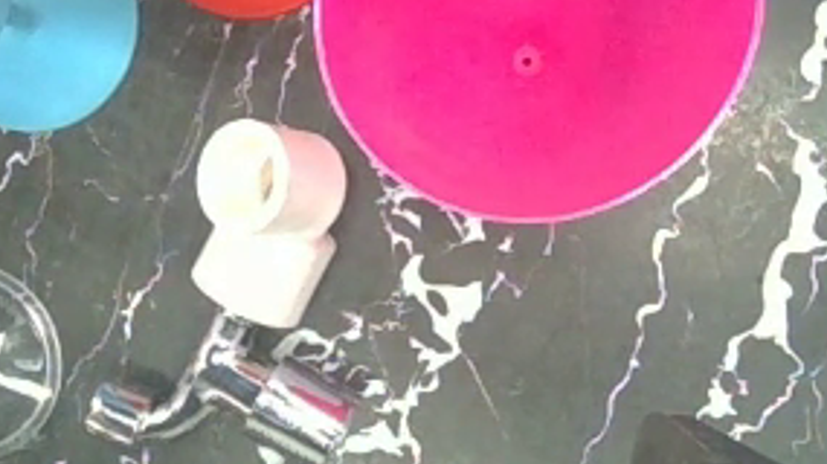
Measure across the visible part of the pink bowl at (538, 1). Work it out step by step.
Actual span ≈ 8.4 cm
Edges: (317, 2), (761, 2)
Span in pixels = 761 - 317 = 444 px
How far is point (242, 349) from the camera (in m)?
0.399
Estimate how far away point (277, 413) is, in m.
0.397
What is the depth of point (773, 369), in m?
0.392
